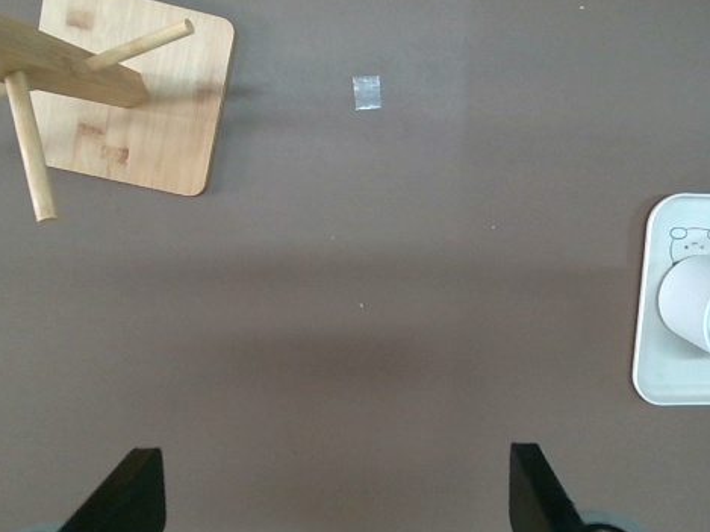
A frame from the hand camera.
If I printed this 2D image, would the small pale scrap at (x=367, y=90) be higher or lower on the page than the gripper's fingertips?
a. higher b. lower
a

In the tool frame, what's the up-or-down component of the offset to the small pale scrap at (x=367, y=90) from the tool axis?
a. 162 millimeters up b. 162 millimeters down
a

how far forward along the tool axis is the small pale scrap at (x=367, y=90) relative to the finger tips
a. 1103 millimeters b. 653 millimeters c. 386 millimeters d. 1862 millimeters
c

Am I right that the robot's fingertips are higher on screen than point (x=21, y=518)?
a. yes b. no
a

